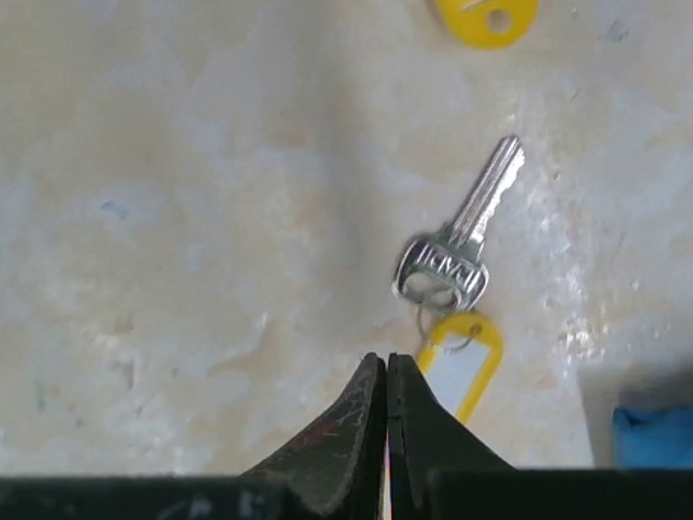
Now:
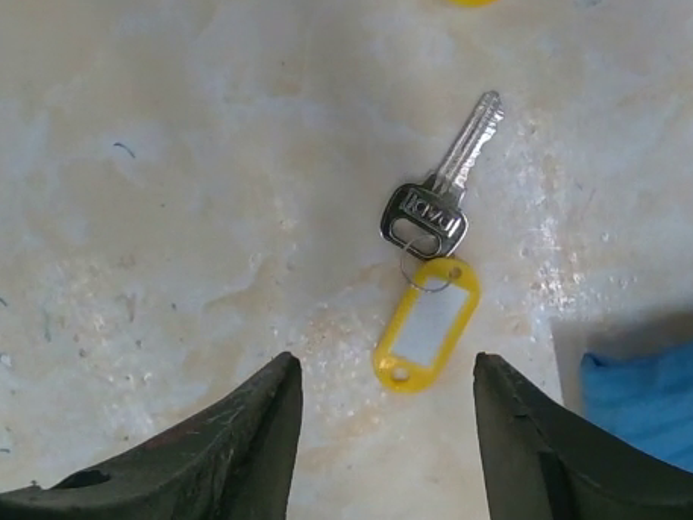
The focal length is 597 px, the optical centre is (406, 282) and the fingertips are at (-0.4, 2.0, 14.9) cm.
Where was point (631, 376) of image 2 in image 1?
[670, 436]
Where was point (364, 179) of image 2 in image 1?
[375, 234]
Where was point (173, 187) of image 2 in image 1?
[169, 247]
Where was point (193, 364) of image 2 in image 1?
[198, 431]
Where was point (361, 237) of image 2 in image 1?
[373, 294]
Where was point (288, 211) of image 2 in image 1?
[294, 269]
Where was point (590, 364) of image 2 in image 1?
[624, 421]
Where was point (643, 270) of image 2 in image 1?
[677, 317]
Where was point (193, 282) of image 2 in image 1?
[195, 345]
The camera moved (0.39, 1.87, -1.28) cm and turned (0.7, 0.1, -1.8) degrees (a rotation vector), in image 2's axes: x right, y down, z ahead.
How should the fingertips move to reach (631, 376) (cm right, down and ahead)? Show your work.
In image 1: (670, 436)
Lens distortion: small
With the camera's turn undone = (670, 436) rotated by (-0.7, -0.1, 1.8) degrees = (665, 452)
Disparity in y = 452 - 376 = 76 px
Pixels from centre = 452 - 282 = 170 px
Depth = (focal length * move down - pixels from centre * move ahead) / disparity = (597 * 1.87 - 170 * (-1.28)) / 76 = (1116.39 - (-217.6)) / 76 = 1333.99 / 76 = 17.6 cm
Right of the camera = (x - centre x) * depth / focal length = (631 - 406) * 17.6 / 597 = 6.6 cm
Down from the camera = (y - centre y) * depth / focal length = (376 - 282) * 17.6 / 597 = 2.8 cm
Offset = (right, down, depth) - fingertips = (6.6, 2.8, 17.6) - (-0.4, 2.0, 14.9) = (7.0, 0.8, 2.7) cm
Would closing now pinch that exact spot? no
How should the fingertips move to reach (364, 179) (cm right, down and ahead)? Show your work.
In image 1: (375, 234)
Lens distortion: small
With the camera's turn undone = (375, 234) rotated by (-0.7, -0.1, 1.8) degrees = (375, 240)
Disparity in y = 240 - 179 = 61 px
Pixels from centre = 240 - 282 = -42 px
Depth = (focal length * move down - pixels from centre * move ahead) / disparity = (597 * 1.87 - (-42) * (-1.28)) / 61 = (1116.39 - 53.76) / 61 = 1062.63 / 61 = 17.4 cm
Right of the camera = (x - centre x) * depth / focal length = (364 - 406) * 17.4 / 597 = -1.2 cm
Down from the camera = (y - centre y) * depth / focal length = (179 - 282) * 17.4 / 597 = -3.0 cm
Offset = (right, down, depth) - fingertips = (-1.2, -3.0, 17.4) - (-0.4, 2.0, 14.9) = (-0.8, -5.0, 2.5) cm
Would closing now pinch that exact spot? no
